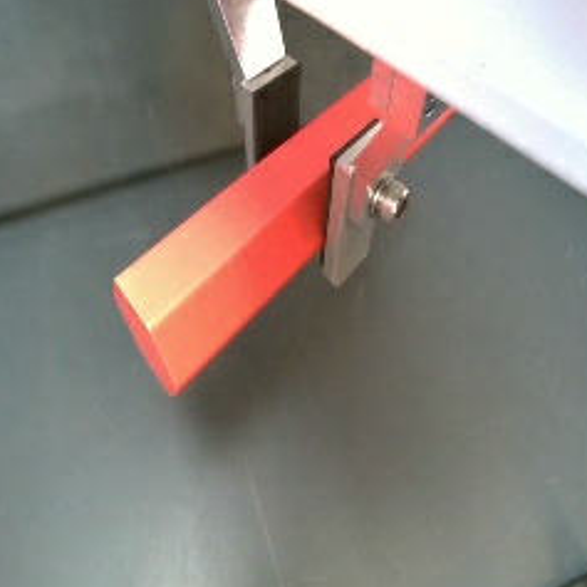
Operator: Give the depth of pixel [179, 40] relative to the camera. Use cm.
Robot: 20.7 centimetres
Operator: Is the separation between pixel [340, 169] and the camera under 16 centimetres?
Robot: yes
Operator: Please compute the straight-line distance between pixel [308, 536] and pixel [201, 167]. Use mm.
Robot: 161 millimetres
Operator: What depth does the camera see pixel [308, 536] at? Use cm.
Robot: 14.6 centimetres
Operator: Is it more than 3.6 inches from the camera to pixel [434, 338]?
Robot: yes
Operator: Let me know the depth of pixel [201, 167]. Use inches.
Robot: 9.0 inches
